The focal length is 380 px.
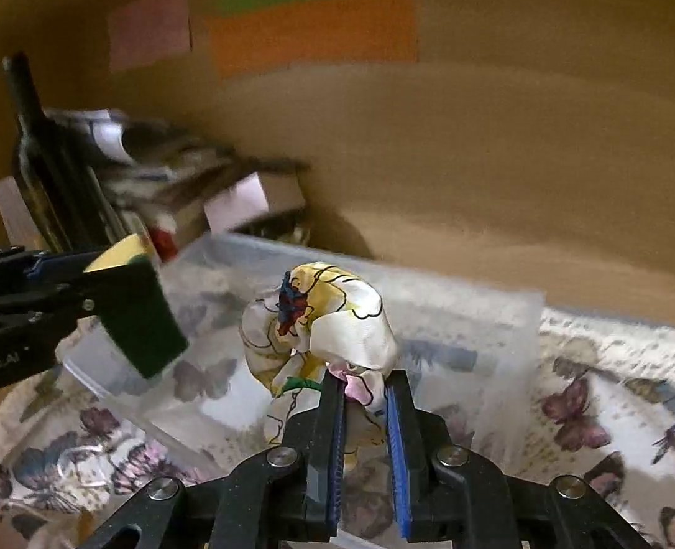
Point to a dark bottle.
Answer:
(36, 157)

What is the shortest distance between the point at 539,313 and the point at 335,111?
0.814 ft

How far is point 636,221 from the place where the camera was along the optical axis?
264mm

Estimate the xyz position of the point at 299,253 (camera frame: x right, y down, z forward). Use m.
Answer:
(-0.026, -0.015, 0.265)

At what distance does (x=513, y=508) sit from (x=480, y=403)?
0.181m

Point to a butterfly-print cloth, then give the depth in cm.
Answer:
(651, 425), 17.1 cm

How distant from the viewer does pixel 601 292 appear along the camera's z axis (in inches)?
12.32

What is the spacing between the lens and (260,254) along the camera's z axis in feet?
0.953

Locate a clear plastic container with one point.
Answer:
(502, 312)

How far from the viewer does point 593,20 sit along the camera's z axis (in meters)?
0.196

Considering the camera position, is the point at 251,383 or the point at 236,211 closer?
the point at 251,383

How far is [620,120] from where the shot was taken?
0.229 metres

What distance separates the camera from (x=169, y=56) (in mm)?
354

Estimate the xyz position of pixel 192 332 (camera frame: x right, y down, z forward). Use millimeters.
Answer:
(-127, 49, 316)

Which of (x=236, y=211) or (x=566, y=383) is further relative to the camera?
(x=236, y=211)

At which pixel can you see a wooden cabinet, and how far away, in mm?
[496,157], 296 mm

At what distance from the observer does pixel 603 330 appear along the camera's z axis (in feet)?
0.827

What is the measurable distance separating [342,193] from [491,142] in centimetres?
15.3

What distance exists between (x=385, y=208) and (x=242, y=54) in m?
0.212

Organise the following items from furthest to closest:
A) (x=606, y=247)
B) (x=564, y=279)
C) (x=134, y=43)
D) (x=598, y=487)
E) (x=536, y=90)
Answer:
1. (x=134, y=43)
2. (x=564, y=279)
3. (x=606, y=247)
4. (x=536, y=90)
5. (x=598, y=487)

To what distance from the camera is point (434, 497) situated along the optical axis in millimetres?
67
